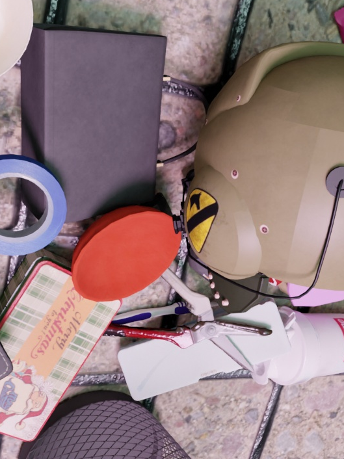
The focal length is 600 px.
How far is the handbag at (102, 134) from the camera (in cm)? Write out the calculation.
Edge pixels: (82, 27), (82, 220)
Physical span ≈ 19.3 cm
Span in the image = 220 - 27 = 193 px
Distance = focal length × physical span / span in the image = 600 × 19.3 / 193 = 60.0 cm
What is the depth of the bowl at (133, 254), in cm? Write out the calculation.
Edge pixels: (72, 253), (177, 253)
Physical span ≈ 10.7 cm
Span in the image = 177 - 72 = 105 px
Distance = focal length × physical span / span in the image = 600 × 10.7 / 105 = 61.1 cm
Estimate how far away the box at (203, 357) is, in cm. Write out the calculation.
Edge pixels: (124, 375), (283, 326)
Physical span ≈ 19.7 cm
Span in the image = √((283 - 124)² + (375 - 326)²) = 166 px
Distance = focal length × physical span / span in the image = 600 × 19.7 / 166 = 71.2 cm
